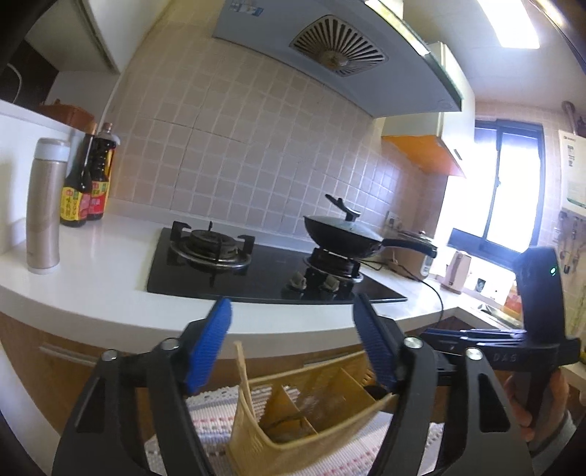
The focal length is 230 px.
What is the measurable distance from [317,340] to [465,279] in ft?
4.017

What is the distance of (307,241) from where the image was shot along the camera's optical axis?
1.022m

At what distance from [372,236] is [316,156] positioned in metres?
0.481

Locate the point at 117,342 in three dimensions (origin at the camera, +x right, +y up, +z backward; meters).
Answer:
(-0.226, -0.129, -0.203)

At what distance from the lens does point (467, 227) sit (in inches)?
50.24

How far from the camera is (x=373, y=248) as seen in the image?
2.145 ft

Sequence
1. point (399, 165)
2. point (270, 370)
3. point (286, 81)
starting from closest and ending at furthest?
point (270, 370) < point (286, 81) < point (399, 165)

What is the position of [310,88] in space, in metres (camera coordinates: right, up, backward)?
(0.079, 0.676, -0.813)

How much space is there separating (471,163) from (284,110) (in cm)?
117.4

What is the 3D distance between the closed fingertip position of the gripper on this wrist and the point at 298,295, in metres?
0.337

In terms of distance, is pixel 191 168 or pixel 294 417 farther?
pixel 191 168

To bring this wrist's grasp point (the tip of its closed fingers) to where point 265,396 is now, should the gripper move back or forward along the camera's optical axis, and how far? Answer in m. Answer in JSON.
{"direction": "forward", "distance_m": 0.048}

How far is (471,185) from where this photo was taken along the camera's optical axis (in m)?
1.254

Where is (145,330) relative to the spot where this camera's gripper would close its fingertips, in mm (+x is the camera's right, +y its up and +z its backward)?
(-183, -73, -89)

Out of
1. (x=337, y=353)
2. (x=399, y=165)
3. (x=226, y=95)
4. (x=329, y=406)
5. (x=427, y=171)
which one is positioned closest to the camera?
(x=329, y=406)

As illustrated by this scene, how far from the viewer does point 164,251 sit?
46.1 cm

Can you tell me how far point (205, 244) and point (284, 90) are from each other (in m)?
0.701

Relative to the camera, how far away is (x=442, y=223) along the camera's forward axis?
1.281 meters

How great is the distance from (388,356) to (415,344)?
0.013m

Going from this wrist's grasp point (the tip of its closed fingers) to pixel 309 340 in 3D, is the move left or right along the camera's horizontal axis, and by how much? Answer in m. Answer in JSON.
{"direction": "right", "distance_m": 0.028}

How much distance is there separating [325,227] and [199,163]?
0.497 meters

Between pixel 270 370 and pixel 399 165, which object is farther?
pixel 399 165

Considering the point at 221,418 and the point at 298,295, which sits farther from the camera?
the point at 298,295

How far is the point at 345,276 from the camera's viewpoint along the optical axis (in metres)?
0.700

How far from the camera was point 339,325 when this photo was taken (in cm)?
39.4

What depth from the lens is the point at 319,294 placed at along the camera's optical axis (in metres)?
0.502

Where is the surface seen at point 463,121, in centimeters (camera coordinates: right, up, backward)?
(98.8, 70.0, -87.3)
